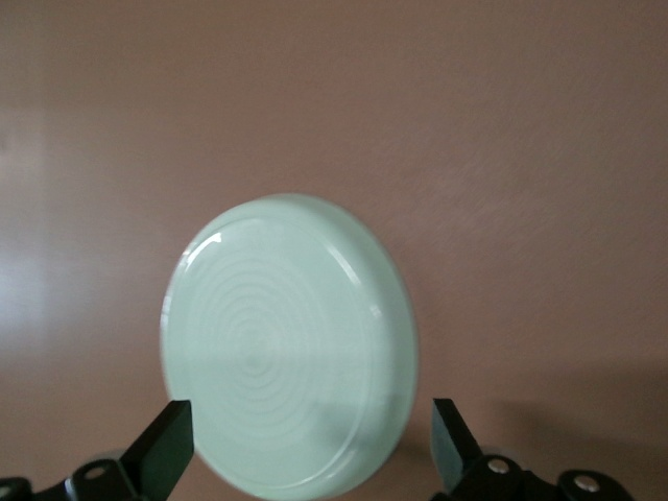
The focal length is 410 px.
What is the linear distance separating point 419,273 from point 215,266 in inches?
4.94

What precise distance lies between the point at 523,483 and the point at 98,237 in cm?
36.3

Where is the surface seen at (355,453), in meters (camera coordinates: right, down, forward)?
(0.009, 0.096, 0.195)

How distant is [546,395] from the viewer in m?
0.170

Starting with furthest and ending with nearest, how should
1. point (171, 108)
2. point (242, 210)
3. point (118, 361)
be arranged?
point (118, 361)
point (171, 108)
point (242, 210)

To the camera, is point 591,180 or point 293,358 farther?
point 293,358

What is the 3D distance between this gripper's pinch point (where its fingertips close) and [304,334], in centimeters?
5.2

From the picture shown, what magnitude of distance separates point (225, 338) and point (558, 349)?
0.178 meters

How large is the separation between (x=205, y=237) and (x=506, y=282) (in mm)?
176

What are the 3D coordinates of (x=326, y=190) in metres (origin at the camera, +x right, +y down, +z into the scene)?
(-0.006, -0.036, 0.229)

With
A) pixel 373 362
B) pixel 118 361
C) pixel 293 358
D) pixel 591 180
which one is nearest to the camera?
pixel 591 180

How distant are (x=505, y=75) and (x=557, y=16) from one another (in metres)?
0.029

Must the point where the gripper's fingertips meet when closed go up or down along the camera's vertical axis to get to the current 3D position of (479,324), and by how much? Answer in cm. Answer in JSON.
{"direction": "up", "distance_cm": 3.1}

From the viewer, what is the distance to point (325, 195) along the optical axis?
0.229 meters

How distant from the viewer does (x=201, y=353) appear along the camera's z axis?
25.6 centimetres

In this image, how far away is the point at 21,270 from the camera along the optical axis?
424 millimetres

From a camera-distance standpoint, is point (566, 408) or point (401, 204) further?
point (401, 204)

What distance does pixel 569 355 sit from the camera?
16.5 cm

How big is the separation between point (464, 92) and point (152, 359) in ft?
0.920

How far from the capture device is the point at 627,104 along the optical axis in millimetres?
156

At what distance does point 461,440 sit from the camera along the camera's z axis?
11.8 cm

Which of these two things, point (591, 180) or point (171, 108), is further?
point (171, 108)

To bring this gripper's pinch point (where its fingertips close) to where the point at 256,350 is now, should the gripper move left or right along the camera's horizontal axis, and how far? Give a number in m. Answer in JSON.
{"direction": "left", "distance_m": 0.036}

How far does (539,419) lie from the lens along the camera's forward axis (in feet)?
0.560

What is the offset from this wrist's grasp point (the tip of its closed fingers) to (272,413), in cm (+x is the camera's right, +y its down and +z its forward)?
(-2.5, 2.6, 5.9)

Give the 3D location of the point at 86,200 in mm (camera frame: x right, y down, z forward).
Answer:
(-225, -48, 359)

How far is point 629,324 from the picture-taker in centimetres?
15.5
